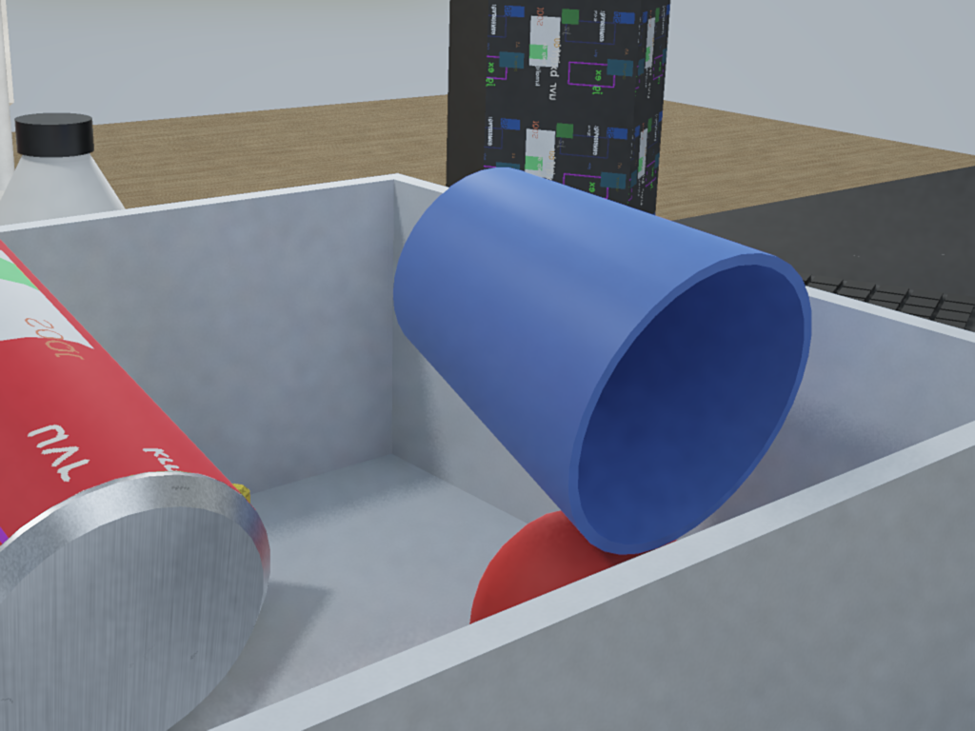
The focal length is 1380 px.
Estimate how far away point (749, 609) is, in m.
0.26
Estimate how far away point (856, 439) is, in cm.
39.9
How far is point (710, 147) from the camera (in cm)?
503.7
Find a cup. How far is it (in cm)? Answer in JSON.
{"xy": [561, 322], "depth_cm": 32.5}
